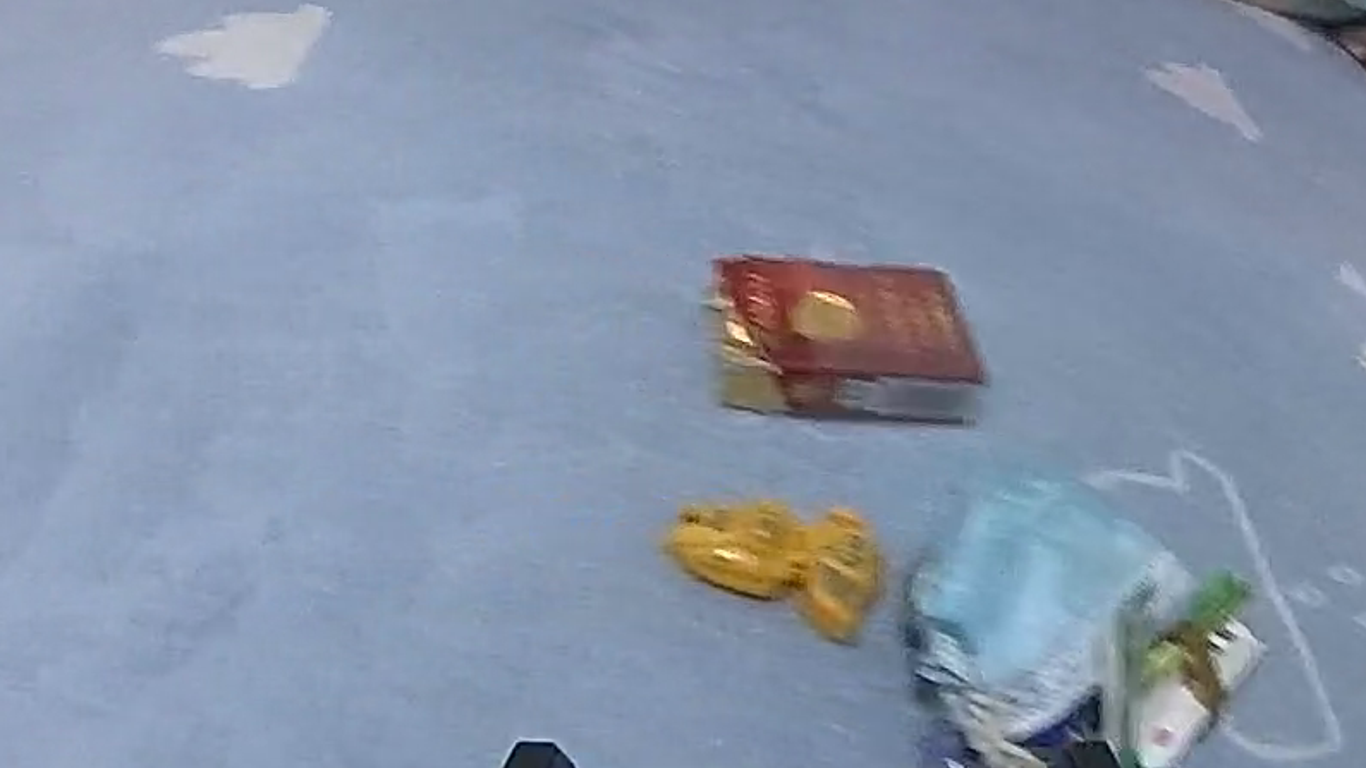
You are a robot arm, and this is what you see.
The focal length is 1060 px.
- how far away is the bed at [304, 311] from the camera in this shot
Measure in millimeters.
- I'd estimate 307 mm.
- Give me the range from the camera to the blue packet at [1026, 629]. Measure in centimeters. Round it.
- 26 cm or so.
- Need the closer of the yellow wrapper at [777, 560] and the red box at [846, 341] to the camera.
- It looks like the yellow wrapper is nearer.
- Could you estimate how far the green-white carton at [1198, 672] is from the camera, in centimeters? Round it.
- About 30 cm from the camera.
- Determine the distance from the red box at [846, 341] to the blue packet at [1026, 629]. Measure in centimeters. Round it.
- It's about 12 cm.
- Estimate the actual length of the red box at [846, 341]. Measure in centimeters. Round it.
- Roughly 9 cm at its longest.
